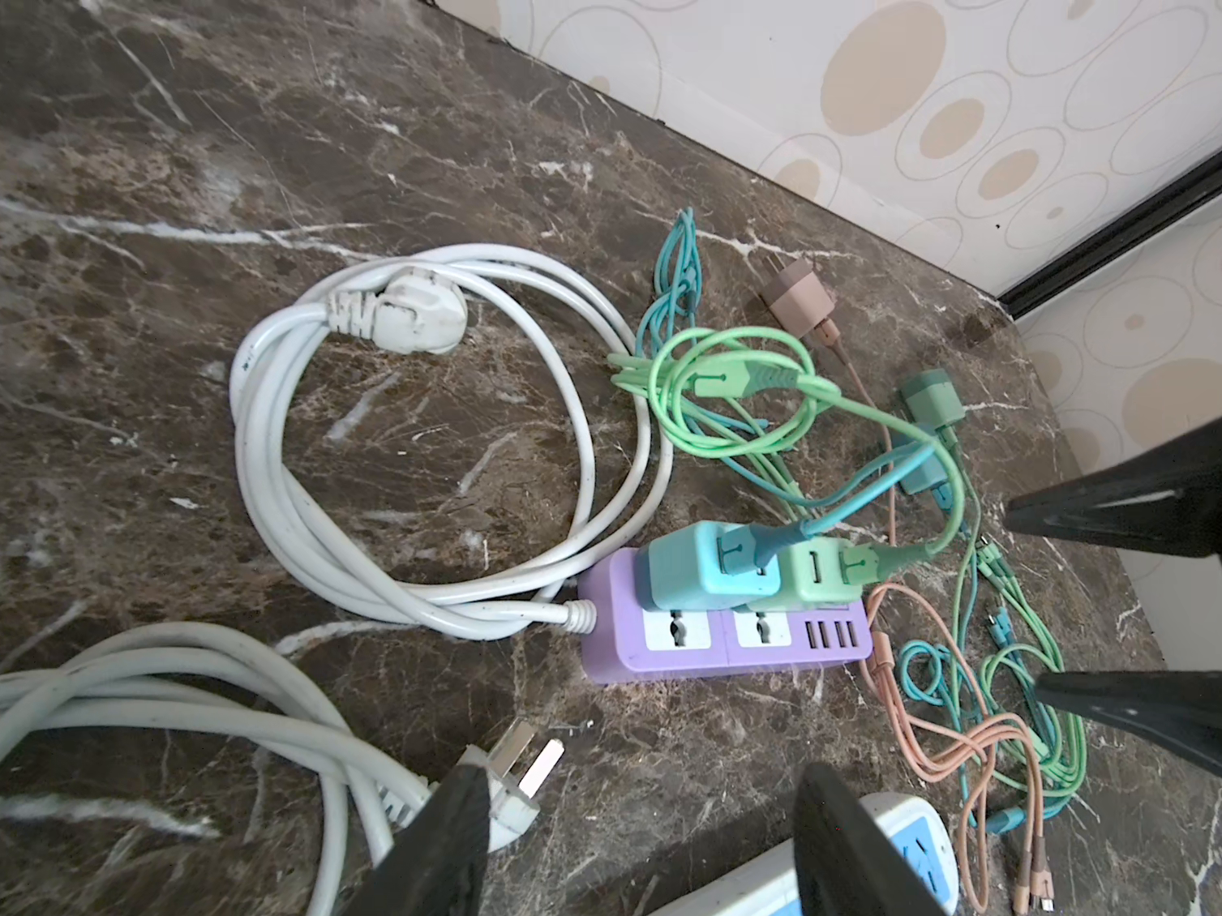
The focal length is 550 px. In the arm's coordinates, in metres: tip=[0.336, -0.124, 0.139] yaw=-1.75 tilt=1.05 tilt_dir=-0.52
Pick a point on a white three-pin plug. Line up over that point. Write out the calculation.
White three-pin plug: pixel (512, 815)
Going straight down, the gripper lands at: (446, 802)
Error right in the picture ≈ 0.015 m
Error up in the picture ≈ -0.003 m
Picture right, in the arm's axes = (cos(yaw), sin(yaw)) = (cos(-1.75), sin(-1.75)) = (-0.178, -0.984)
Picture up, in the arm's axes = (-sin(yaw), cos(yaw)) = (0.984, -0.178)
Move = error right × picture right + error up × picture up = 0.015 × (-0.178, -0.984) + (-0.003) × (0.984, -0.178) = (-0.006, -0.014) m
Goal = tip + move = (0.336, -0.124) + (-0.006, -0.014) = (0.330, -0.138) m
Distance to move = √((-0.006)² + (-0.014)²) = 0.015 m
Lined up to begin with (within 0.02 m)? 0.015 < 0.02, so yes
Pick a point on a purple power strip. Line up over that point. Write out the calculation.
Purple power strip: pixel (627, 649)
Going straight down, the gripper lands at: (446, 802)
Error right in the picture ≈ 0.055 m
Error up in the picture ≈ 0.050 m
Picture right, in the arm's axes = (cos(yaw), sin(yaw)) = (cos(-1.75), sin(-1.75)) = (-0.178, -0.984)
Picture up, in the arm's axes = (-sin(yaw), cos(yaw)) = (0.984, -0.178)
Move = error right × picture right + error up × picture up = 0.055 × (-0.178, -0.984) + 0.050 × (0.984, -0.178) = (0.039, -0.063) m
Goal = tip + move = (0.336, -0.124) + (0.039, -0.063) = (0.375, -0.187) m
Distance to move = √(0.039² + (-0.063)²) = 0.074 m
Lined up to begin with (within 0.02 m)? 0.074 ≥ 0.02, so no
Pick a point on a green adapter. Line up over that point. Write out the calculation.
Green adapter: pixel (815, 572)
Going straight down, the gripper lands at: (446, 802)
Error right in the picture ≈ 0.119 m
Error up in the picture ≈ 0.077 m
Picture right, in the arm's axes = (cos(yaw), sin(yaw)) = (cos(-1.75), sin(-1.75)) = (-0.178, -0.984)
Picture up, in the arm's axes = (-sin(yaw), cos(yaw)) = (0.984, -0.178)
Move = error right × picture right + error up × picture up = 0.119 × (-0.178, -0.984) + 0.077 × (0.984, -0.178) = (0.055, -0.131) m
Goal = tip + move = (0.336, -0.124) + (0.055, -0.131) = (0.391, -0.255) m
Distance to move = √(0.055² + (-0.131)²) = 0.142 m
Lined up to begin with (within 0.02 m)? 0.142 ≥ 0.02, so no
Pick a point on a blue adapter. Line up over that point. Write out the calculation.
Blue adapter: pixel (693, 572)
Going straight down, the gripper lands at: (446, 802)
Error right in the picture ≈ 0.060 m
Error up in the picture ≈ 0.069 m
Picture right, in the arm's axes = (cos(yaw), sin(yaw)) = (cos(-1.75), sin(-1.75)) = (-0.178, -0.984)
Picture up, in the arm's axes = (-sin(yaw), cos(yaw)) = (0.984, -0.178)
Move = error right × picture right + error up × picture up = 0.060 × (-0.178, -0.984) + 0.069 × (0.984, -0.178) = (0.057, -0.071) m
Goal = tip + move = (0.336, -0.124) + (0.057, -0.071) = (0.393, -0.195) m
Distance to move = √(0.057² + (-0.071)²) = 0.091 m
Lined up to begin with (within 0.02 m)? 0.091 ≥ 0.02, so no
